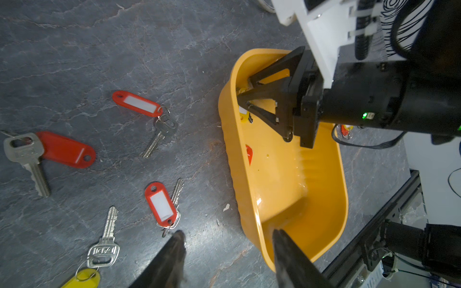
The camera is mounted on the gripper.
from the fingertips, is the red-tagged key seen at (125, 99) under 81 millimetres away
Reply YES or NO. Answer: NO.
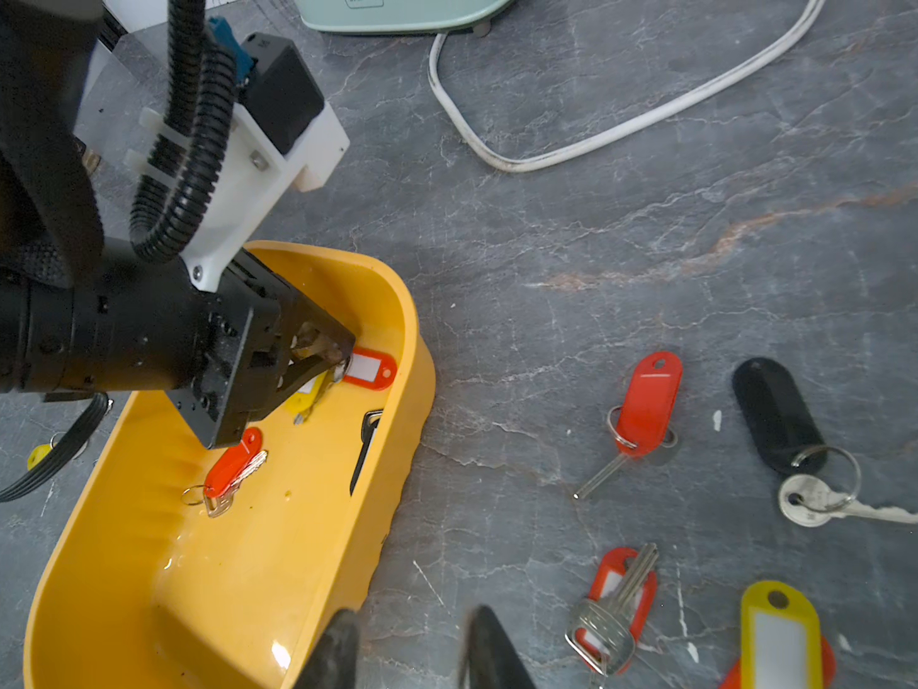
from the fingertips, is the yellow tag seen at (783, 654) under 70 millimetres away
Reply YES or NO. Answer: NO.
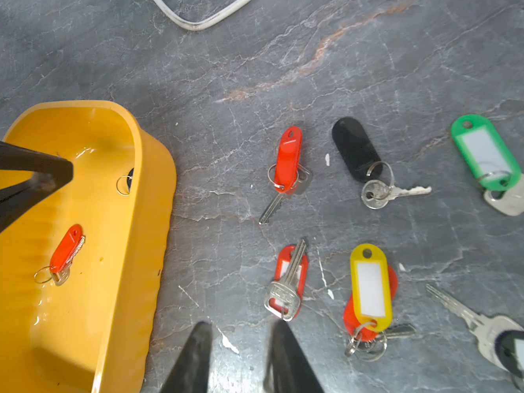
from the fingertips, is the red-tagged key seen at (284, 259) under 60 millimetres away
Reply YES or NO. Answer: NO.
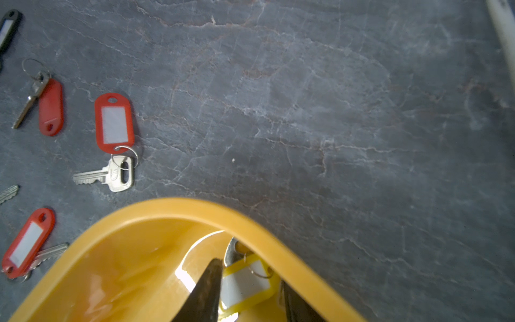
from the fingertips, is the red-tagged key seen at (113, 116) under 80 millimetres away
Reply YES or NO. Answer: NO.
